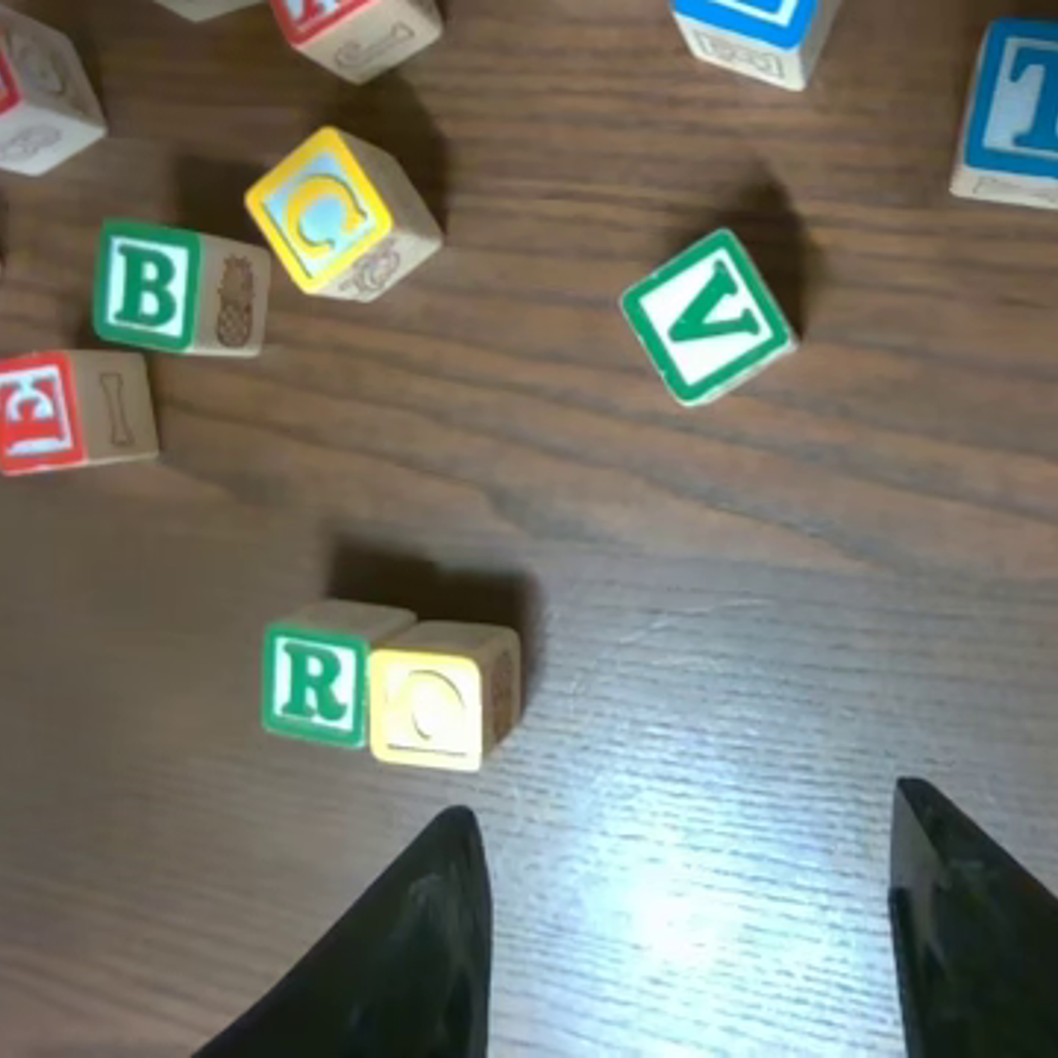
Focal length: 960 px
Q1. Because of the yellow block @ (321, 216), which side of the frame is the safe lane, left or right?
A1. right

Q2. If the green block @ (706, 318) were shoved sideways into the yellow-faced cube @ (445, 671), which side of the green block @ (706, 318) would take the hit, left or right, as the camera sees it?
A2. left

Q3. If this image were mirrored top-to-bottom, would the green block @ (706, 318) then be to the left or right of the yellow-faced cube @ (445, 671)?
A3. right

